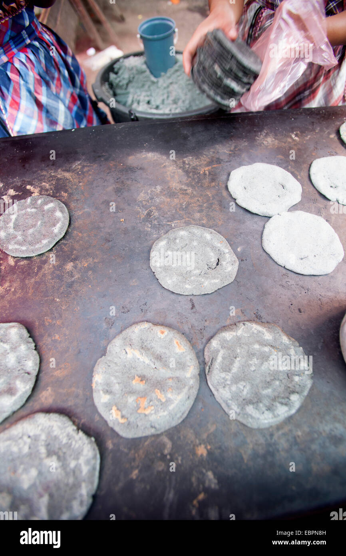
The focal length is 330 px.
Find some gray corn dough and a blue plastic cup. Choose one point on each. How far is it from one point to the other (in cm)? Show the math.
Gray corn dough: pixel (145, 380), depth ≈ 33.1 cm
Blue plastic cup: pixel (159, 43), depth ≈ 66.2 cm
Gap across the image ≈ 57.6 cm
Depth gap = 66.2 − 33.1 = 33.1 cm
Total distance = √(gap across the image² + depth gap²) = √(57.6² + 33.1²) = 66.4 cm
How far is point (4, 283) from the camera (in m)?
0.386
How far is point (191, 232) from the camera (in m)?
0.407
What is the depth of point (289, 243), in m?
0.399
